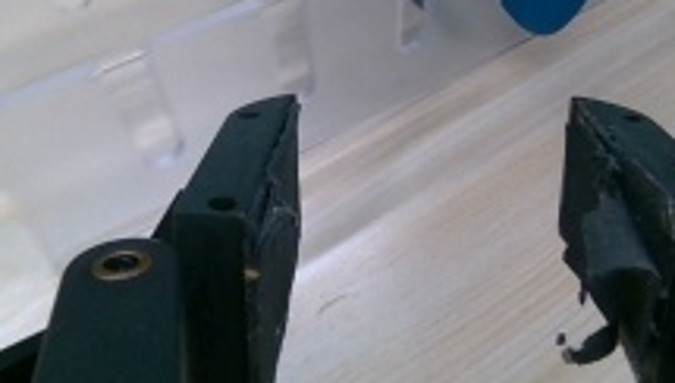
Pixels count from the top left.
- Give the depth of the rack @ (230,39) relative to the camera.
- 154 millimetres
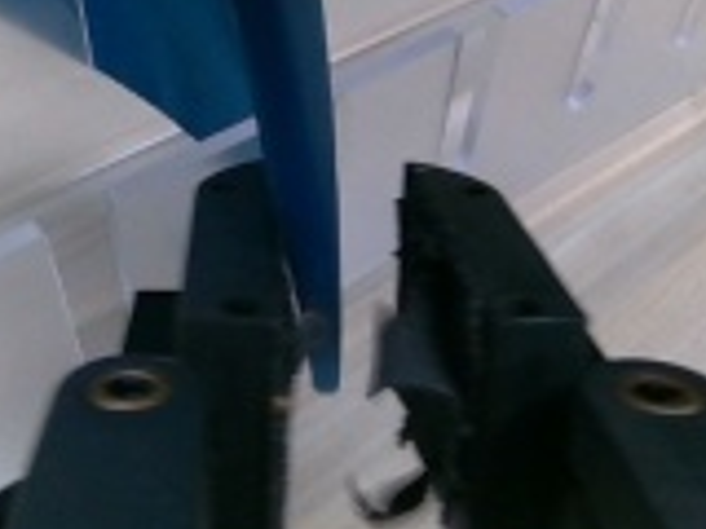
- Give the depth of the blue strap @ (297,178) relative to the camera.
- 92 millimetres
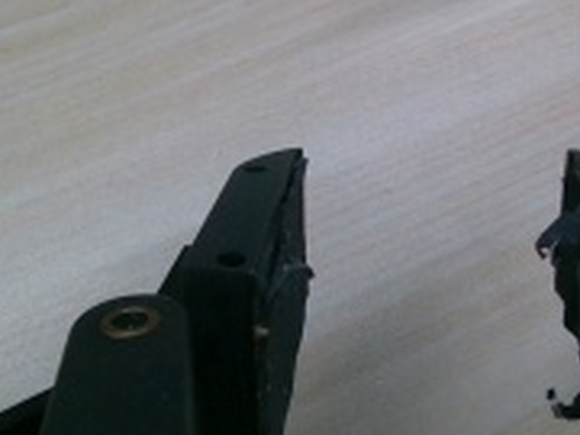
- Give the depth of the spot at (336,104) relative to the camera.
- 154 millimetres
